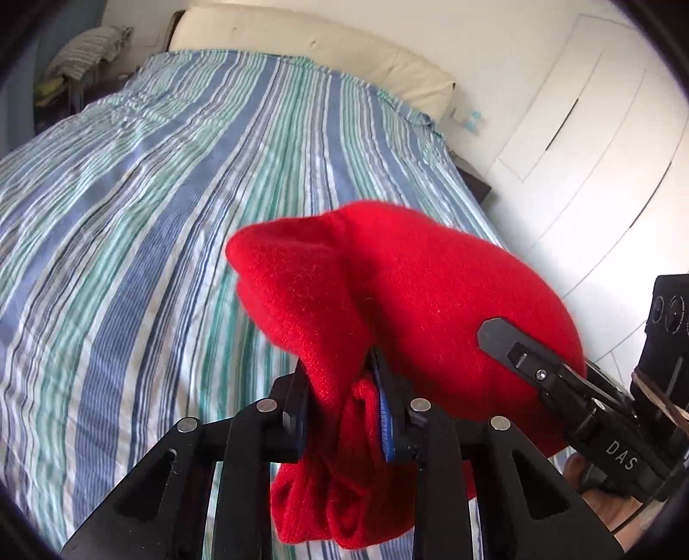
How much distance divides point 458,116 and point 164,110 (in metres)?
1.65

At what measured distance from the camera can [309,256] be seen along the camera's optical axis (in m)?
0.14

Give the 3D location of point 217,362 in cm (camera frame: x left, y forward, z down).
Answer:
(12.7, 24.5, 7.9)

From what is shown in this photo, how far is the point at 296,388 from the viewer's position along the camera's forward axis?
0.293 ft

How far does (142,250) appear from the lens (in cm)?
28.5

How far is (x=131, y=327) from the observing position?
222 millimetres

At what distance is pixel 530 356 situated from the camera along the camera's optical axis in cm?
8.5

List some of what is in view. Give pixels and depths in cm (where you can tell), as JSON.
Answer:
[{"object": "striped bed", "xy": [151, 224], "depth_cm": 31.7}, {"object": "folded red knit garment", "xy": [414, 293]}]

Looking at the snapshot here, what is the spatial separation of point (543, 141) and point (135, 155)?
1.98m

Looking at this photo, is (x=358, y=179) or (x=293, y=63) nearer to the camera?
(x=358, y=179)

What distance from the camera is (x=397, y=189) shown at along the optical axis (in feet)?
2.25

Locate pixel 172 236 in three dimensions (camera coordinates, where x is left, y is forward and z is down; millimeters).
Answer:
(240, 321, -70)

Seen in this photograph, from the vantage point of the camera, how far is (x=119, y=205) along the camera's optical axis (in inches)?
12.24

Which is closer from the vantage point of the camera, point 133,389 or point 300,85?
point 133,389

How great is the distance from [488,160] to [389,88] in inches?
38.31

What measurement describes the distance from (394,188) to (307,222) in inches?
23.08

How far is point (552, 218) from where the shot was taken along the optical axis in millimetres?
1104

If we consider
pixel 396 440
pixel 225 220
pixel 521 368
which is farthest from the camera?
pixel 225 220
